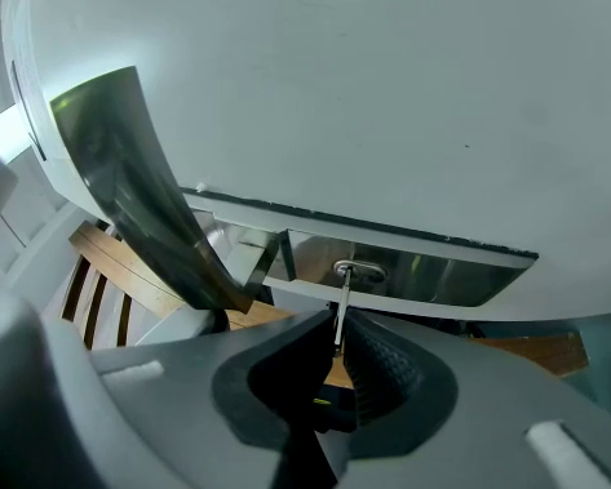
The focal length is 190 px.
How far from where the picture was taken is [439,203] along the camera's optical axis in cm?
8.0

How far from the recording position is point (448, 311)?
16.1 cm

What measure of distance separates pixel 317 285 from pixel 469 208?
0.14 metres

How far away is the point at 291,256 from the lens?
0.446 feet

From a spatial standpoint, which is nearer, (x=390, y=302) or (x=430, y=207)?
(x=430, y=207)

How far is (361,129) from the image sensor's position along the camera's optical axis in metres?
0.07

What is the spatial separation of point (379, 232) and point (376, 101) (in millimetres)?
69

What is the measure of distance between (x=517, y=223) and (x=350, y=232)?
9.8 cm

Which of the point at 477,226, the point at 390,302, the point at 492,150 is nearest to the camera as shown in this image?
the point at 492,150

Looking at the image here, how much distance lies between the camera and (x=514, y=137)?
0.04 meters

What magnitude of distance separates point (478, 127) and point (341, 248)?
0.304ft

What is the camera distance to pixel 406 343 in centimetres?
6.9

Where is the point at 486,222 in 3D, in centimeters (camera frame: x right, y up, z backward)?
(9.6, 0.9, -7.7)

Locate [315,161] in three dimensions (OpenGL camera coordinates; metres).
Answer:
(0.004, 0.039, -0.088)

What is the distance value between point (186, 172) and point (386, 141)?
0.13m

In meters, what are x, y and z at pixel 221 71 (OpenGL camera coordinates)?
(-0.041, 0.075, -0.067)

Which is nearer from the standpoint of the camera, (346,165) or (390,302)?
(346,165)

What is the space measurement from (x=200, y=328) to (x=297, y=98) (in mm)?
116

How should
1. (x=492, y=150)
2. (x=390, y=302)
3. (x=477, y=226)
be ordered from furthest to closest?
(x=390, y=302) > (x=477, y=226) > (x=492, y=150)

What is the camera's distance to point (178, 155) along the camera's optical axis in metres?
0.12

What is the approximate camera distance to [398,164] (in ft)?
0.24

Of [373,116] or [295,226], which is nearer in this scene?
[373,116]

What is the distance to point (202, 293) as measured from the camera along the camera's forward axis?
8.6 centimetres
